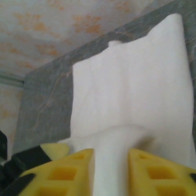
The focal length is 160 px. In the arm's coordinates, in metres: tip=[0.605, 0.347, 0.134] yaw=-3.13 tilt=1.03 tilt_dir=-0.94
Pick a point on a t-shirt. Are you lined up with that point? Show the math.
T-shirt: pixel (135, 88)
Where the gripper would land if lowered straight down: (181, 152)
Error right in the image ≈ -0.049 m
Error up in the image ≈ 0.080 m
Image right, in the arm's axes = (cos(yaw), sin(yaw)) = (cos(-3.13), sin(-3.13)) = (-1.000, -0.012)
Image up, in the arm's axes = (-sin(yaw), cos(yaw)) = (0.012, -1.000)
Move = error right × image right + error up × image up = -0.049 × (-1.000, -0.012) + 0.080 × (0.012, -1.000) = (0.050, -0.079) m
New position = tip + move = (0.605, 0.347) + (0.050, -0.079) = (0.655, 0.268) m
Length of the move = √(0.050² + (-0.079)²) = 0.093 m
Lined up (within 0.02 m)? 0.093 ≥ 0.02, so no
